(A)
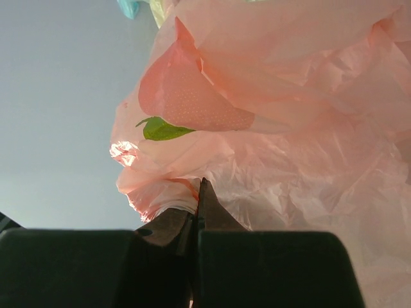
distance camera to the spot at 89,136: 76.6 centimetres.
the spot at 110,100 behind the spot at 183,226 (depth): 65.2 centimetres.
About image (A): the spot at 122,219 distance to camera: 90.4 centimetres.
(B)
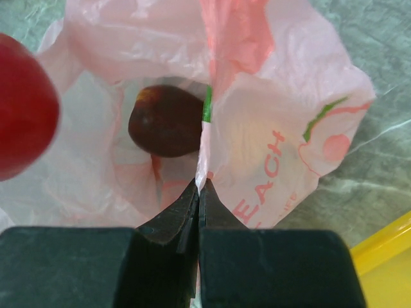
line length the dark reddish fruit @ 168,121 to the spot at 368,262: 20.0 centimetres.
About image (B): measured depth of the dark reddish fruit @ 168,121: 24.2 centimetres.
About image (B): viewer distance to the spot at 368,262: 18.2 centimetres.
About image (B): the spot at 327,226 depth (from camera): 24.9 centimetres.
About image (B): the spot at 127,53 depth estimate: 21.5 centimetres.
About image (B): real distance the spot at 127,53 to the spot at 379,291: 31.1 centimetres.
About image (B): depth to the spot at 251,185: 17.8 centimetres.
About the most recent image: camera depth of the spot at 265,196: 19.4 centimetres.
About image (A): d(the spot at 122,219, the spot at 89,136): 32.6 centimetres.
